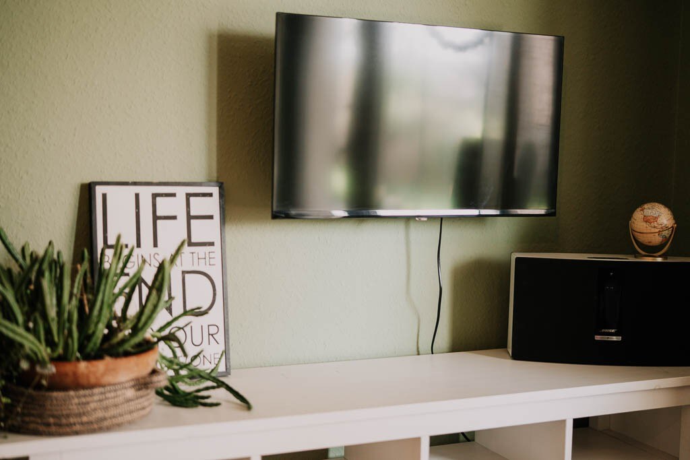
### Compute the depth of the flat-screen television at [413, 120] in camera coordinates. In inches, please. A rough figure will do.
91 in

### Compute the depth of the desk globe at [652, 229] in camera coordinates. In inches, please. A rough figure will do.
93 in

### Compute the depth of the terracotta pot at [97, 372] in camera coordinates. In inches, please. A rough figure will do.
72 in

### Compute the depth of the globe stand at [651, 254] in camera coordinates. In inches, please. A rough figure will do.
95 in

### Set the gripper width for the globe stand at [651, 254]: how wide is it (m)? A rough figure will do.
0.09 m

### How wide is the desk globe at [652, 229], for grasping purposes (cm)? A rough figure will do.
11 cm

